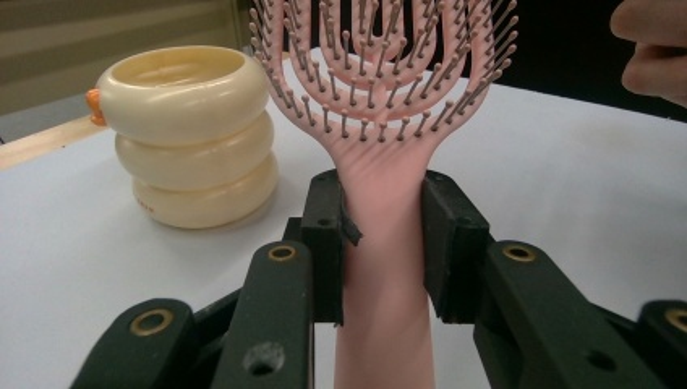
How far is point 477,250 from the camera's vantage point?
7.9cm

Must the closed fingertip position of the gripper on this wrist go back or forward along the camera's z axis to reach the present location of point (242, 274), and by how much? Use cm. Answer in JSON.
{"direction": "forward", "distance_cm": 10.0}

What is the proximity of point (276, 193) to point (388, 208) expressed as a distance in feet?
0.626

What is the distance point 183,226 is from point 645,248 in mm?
308

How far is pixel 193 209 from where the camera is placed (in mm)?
226

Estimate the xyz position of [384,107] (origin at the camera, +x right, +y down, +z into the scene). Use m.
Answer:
(0.012, -0.023, 0.095)

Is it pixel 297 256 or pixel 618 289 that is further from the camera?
pixel 618 289

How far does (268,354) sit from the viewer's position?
50mm

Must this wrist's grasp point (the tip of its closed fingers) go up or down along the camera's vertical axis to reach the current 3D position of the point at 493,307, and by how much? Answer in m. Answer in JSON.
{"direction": "down", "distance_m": 0.017}

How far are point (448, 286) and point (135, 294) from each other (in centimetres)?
19.0

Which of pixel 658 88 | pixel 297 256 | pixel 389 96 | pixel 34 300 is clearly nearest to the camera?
pixel 297 256

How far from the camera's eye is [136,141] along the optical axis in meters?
0.204

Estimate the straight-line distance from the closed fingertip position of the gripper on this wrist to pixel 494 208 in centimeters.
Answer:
18.3

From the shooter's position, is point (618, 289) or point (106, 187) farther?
point (106, 187)

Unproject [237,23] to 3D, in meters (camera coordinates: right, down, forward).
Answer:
(-0.502, -0.818, 1.676)

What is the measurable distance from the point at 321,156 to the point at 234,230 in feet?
0.366

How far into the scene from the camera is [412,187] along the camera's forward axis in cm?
9.7

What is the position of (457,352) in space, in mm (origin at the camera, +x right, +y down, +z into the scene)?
(58, 80, 176)

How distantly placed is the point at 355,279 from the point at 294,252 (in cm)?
2.8

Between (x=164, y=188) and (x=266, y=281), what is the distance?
0.182 metres

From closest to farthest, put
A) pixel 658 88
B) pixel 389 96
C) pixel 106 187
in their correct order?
pixel 389 96 < pixel 658 88 < pixel 106 187

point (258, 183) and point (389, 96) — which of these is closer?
point (389, 96)

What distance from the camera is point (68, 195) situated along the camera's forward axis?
27.1cm

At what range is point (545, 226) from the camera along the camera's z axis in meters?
0.248

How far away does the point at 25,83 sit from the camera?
116.5 cm

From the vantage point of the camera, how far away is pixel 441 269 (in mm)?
83

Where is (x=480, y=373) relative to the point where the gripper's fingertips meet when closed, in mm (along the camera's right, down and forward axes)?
(56, 80, 55)
